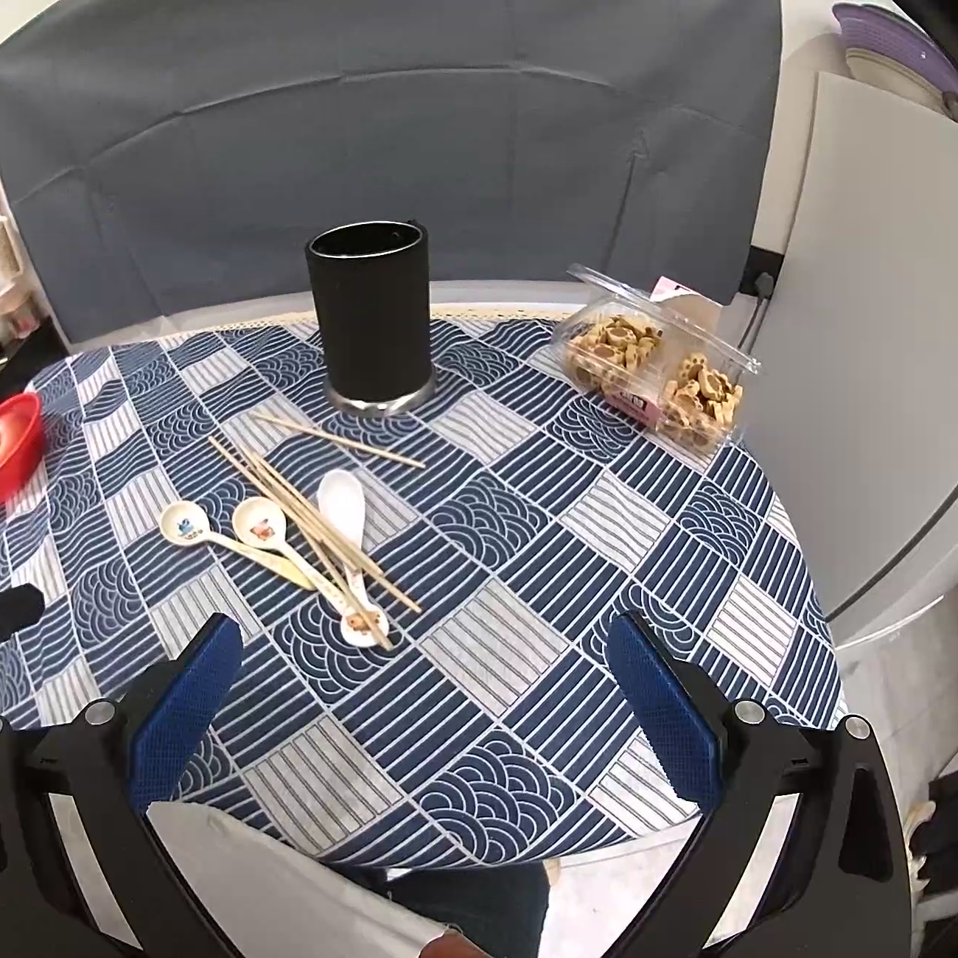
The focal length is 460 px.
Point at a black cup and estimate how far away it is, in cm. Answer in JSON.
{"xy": [368, 270], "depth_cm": 32.1}
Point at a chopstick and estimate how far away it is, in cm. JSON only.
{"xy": [287, 424], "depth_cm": 42.3}
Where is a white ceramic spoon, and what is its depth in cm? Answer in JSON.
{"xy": [340, 494], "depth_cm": 35.0}
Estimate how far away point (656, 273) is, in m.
0.55
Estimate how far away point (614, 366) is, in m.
0.41
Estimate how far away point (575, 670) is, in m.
0.27
